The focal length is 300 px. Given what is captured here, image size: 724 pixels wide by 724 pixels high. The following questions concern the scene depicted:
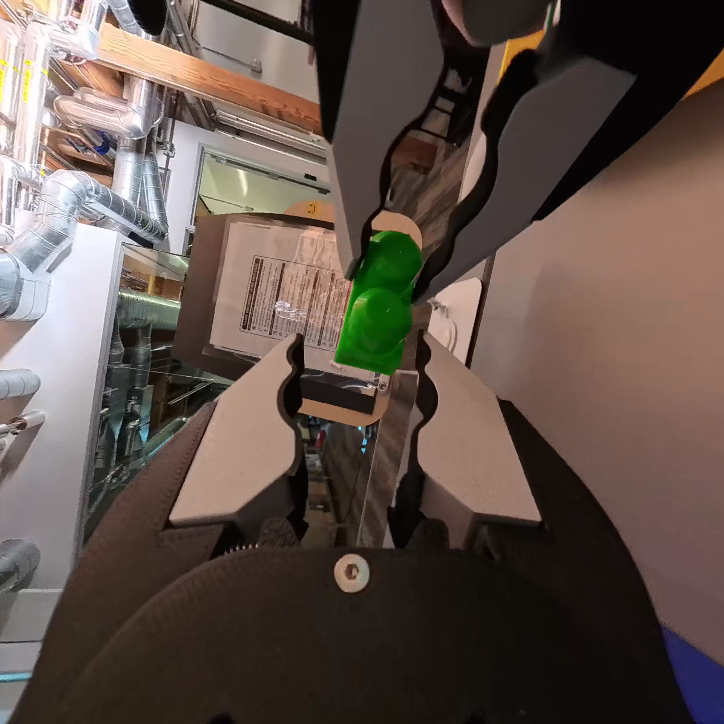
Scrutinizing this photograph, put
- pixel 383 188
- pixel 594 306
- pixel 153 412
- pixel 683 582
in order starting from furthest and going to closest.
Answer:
pixel 153 412 > pixel 594 306 > pixel 683 582 > pixel 383 188

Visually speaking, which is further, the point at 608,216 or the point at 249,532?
the point at 608,216

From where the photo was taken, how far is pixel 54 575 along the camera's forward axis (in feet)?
8.09

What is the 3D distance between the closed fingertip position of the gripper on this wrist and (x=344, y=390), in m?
0.34

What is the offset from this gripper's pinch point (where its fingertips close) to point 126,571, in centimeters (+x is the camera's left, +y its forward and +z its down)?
(4.1, -9.9, 5.2)

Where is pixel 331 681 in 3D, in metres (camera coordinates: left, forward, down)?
(0.004, 0.040, 0.042)

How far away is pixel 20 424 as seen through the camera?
6.998 ft

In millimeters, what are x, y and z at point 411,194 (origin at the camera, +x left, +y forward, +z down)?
(-547, 3328, -1841)

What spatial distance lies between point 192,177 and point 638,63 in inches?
178.00

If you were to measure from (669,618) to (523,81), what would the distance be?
336 millimetres

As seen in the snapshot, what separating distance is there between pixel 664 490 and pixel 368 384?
338mm

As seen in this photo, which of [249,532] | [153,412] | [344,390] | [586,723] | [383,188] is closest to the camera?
[586,723]

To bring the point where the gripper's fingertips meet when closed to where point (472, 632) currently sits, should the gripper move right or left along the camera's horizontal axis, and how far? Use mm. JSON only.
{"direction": "right", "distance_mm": 17}

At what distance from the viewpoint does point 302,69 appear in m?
4.23

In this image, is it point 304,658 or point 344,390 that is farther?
point 344,390

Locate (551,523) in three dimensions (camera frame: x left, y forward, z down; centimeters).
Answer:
(-3.8, 6.1, 3.2)

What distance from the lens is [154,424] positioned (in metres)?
4.96

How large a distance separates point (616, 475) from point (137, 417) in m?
4.79

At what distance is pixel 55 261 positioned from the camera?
7.334 feet

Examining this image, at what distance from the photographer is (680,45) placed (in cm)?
7.0

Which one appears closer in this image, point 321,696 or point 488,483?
point 321,696

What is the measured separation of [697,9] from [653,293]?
262mm

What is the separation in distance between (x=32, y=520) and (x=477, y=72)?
181.65 inches

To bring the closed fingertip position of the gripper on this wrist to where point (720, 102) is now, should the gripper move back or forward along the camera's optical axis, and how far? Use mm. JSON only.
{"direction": "forward", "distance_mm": 86}

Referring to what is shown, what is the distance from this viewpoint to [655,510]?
0.23 metres

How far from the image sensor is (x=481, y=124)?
3.97 inches

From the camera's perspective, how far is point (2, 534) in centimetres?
235.6
